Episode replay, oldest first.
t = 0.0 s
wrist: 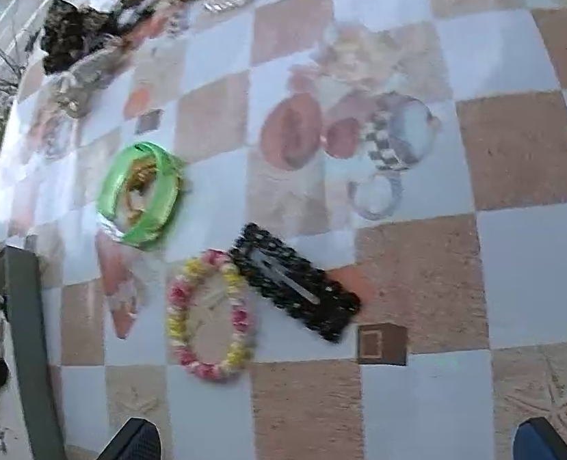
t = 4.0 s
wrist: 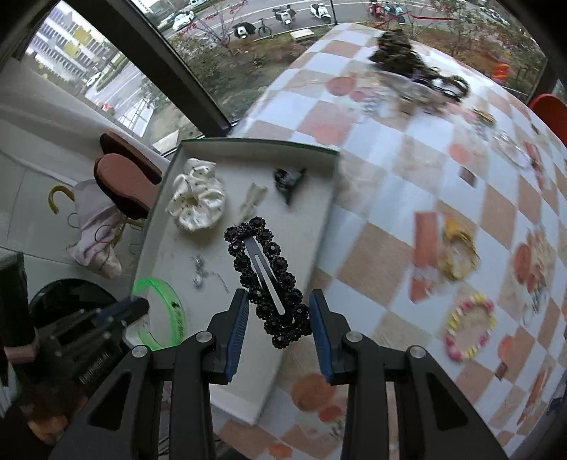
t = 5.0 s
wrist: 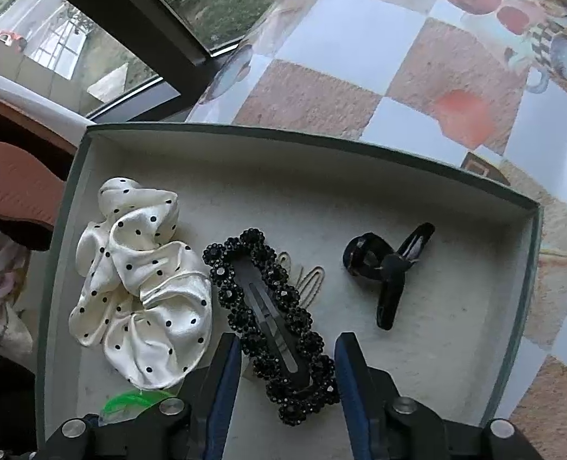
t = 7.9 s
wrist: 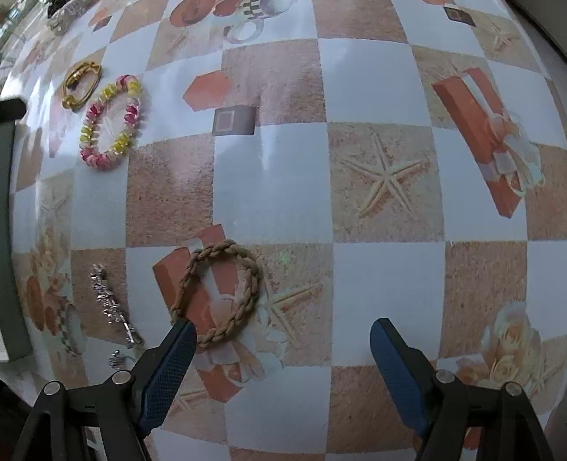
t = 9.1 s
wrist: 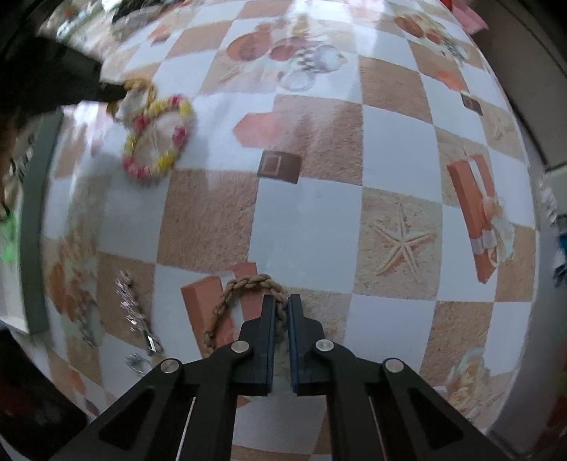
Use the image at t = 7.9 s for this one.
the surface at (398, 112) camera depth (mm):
135
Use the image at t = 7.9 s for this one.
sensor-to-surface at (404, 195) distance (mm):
132
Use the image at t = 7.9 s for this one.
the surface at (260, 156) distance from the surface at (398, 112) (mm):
85
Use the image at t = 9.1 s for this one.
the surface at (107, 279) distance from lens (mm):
137
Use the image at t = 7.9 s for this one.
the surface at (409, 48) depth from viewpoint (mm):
135
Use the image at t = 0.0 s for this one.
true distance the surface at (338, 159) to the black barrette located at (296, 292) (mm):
79
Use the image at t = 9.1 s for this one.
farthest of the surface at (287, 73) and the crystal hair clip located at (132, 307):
surface at (287, 73)
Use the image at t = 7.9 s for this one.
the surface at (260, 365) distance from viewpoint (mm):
136
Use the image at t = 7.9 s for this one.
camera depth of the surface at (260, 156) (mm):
144
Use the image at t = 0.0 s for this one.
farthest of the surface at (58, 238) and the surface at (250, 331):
surface at (58, 238)
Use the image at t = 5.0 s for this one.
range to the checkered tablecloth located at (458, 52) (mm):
141
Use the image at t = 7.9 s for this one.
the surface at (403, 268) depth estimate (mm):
129
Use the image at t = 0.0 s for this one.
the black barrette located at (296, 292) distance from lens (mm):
219
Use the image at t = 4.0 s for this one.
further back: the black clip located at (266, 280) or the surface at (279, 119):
surface at (279, 119)
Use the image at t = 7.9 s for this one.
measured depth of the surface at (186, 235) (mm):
147
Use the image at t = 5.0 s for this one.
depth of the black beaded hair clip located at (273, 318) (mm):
130
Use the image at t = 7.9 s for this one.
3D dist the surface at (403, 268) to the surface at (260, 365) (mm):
95
